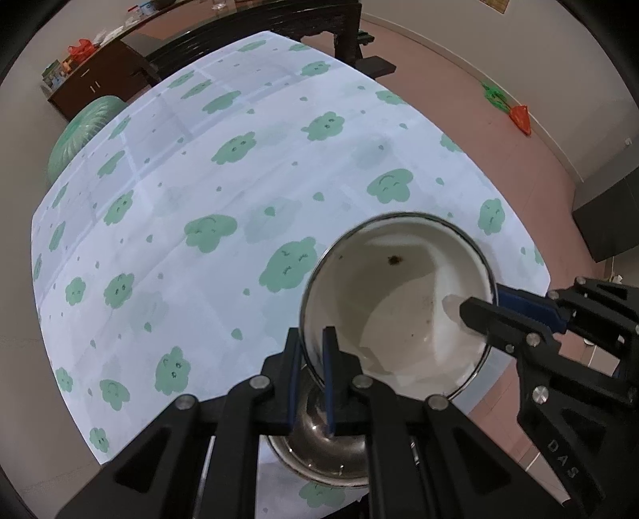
**how far apart pixel (x=145, y=361) and the table seen at (x=240, y=180)
A) 17.5 cm
B) 25.9 cm**
B)

**how far away is the table seen at (x=240, y=180) from the camera in this shot
A) 28.4 cm
B) 60.2 cm
C) 270.1 cm
D) 127.5 cm**
A)

**What depth does the camera see pixel (x=488, y=121) at?
A) 542.2 cm
B) 67.4 cm
C) 135.1 cm
D) 270.6 cm**
C)

**How much farther off is pixel (x=181, y=123) than pixel (x=290, y=374)?
A) 22.5 cm
B) 10.3 cm
C) 4.8 cm**
A)

**Who's farther from the camera here, pixel (x=225, y=219) or pixel (x=268, y=74)?
A) pixel (x=268, y=74)
B) pixel (x=225, y=219)**
A)

**Depth reading at pixel (x=216, y=216)?
A) 13.1 cm
B) 6.3 cm
C) 3.0 cm
D) 27.4 cm**
D)

**In this picture, how far from the camera is pixel (x=145, y=361)?
A) 23.9 cm
B) 16.4 cm
C) 11.2 cm**
A)

